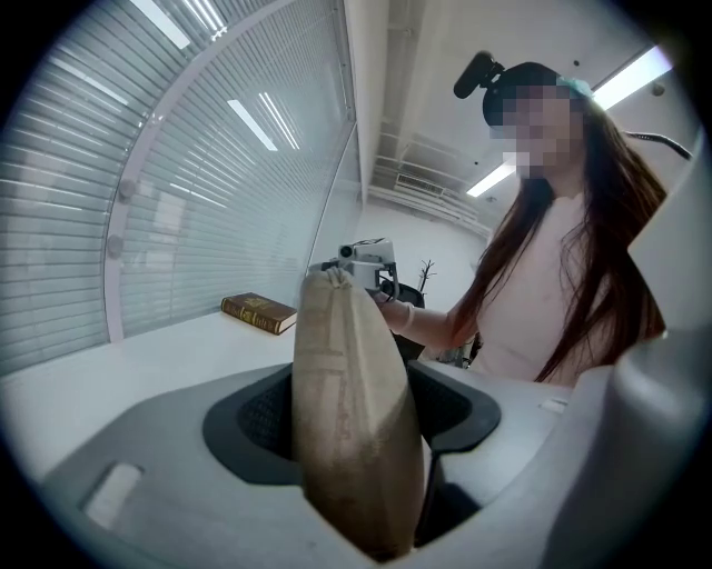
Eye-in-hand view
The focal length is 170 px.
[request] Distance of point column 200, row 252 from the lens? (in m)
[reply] 0.36 m
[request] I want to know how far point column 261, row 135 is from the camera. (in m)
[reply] 0.40 m
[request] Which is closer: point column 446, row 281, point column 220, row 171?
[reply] Point column 220, row 171
